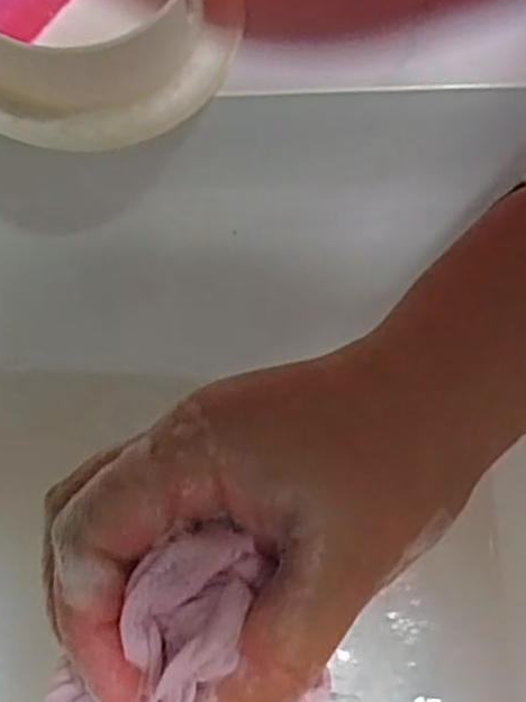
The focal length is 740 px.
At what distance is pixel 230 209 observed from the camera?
336mm

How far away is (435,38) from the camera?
0.971 feet

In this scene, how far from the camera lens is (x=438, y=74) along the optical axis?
0.294m

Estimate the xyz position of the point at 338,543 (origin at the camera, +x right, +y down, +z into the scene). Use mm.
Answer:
(18, 46, 177)

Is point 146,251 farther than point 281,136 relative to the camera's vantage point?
Yes

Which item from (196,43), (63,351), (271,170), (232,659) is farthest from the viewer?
(63,351)

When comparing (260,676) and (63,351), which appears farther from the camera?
(63,351)

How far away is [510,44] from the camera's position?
0.978ft

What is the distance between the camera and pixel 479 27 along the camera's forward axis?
0.298 metres

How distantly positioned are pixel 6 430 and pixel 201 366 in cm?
10.1

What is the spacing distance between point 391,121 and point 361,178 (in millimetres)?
30

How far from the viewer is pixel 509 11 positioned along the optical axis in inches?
11.85

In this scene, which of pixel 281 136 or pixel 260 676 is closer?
pixel 260 676

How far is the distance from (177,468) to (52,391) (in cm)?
20.5

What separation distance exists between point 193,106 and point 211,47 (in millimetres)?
24

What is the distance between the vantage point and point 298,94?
29.3cm

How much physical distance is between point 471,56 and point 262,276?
0.426 feet

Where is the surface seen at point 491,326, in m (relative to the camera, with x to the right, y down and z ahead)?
(0.062, -0.006, 0.202)

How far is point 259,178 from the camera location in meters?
0.326

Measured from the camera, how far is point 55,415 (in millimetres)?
368

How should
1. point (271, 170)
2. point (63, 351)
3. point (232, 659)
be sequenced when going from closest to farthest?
1. point (232, 659)
2. point (271, 170)
3. point (63, 351)

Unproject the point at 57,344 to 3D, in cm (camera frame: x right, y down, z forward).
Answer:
(-10.1, -0.3, 36.4)

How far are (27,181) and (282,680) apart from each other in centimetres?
23.8
